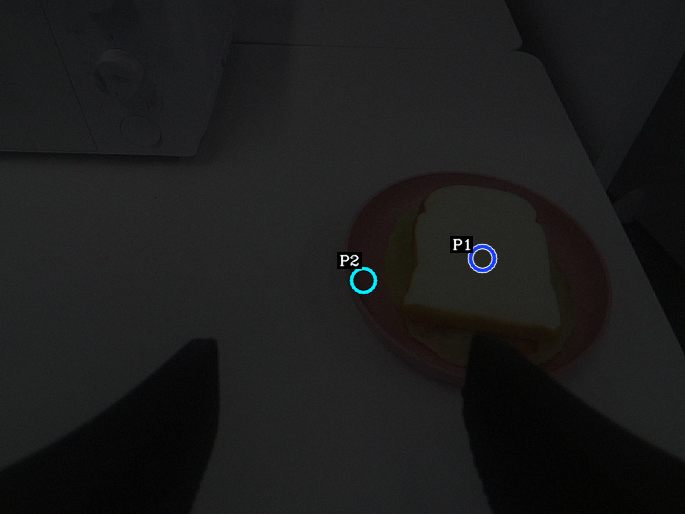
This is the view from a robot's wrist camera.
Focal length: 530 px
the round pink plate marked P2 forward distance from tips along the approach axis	11 inches
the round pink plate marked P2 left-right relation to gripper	right
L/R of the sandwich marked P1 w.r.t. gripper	right
